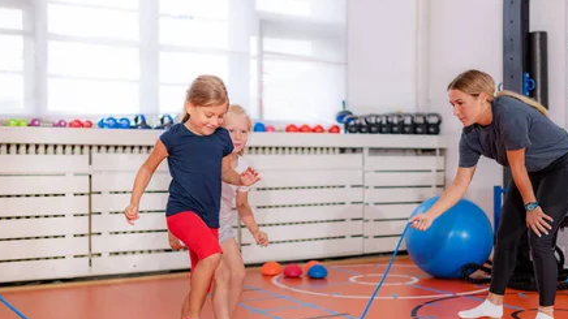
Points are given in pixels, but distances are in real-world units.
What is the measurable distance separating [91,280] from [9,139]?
104 centimetres

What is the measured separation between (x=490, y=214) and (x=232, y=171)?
3440 millimetres

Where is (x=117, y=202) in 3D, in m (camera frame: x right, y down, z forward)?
(-1.10, 0.29, 4.71)

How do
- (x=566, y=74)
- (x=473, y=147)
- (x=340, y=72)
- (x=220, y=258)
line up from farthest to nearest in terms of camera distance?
1. (x=340, y=72)
2. (x=566, y=74)
3. (x=473, y=147)
4. (x=220, y=258)

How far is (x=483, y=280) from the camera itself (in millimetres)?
4357

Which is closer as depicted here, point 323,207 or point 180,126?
point 180,126

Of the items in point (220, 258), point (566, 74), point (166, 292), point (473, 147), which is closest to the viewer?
point (220, 258)

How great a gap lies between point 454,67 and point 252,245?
2337 mm

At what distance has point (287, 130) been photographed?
5.44 meters

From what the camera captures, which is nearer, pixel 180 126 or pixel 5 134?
pixel 180 126

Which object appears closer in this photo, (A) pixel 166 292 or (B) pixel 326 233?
(A) pixel 166 292

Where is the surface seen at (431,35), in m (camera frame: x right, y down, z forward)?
(1.30, -1.09, 6.23)

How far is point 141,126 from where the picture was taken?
487 centimetres

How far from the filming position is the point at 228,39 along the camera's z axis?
18.9ft

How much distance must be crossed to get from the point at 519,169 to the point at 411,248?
174cm

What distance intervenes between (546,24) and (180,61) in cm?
276

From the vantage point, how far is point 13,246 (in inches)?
174

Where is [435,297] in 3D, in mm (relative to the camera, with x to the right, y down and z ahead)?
(854, 777, 3948)

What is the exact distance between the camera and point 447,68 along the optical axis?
6067 millimetres

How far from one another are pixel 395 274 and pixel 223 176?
8.01ft

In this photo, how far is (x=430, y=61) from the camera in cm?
623

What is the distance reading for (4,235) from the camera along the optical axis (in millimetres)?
4384

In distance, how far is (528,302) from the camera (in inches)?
148
